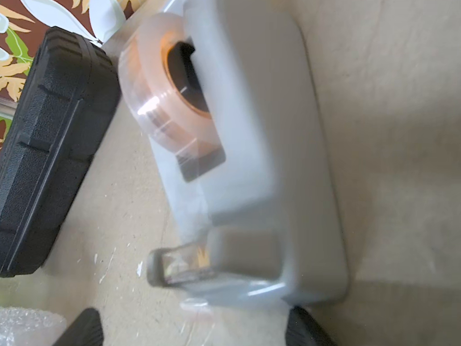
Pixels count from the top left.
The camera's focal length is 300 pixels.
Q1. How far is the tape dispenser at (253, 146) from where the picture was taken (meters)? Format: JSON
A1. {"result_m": 0.09}

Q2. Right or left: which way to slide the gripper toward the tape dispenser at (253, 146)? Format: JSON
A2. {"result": "right"}

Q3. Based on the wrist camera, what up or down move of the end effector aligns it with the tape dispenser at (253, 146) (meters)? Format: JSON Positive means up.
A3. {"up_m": 0.05}

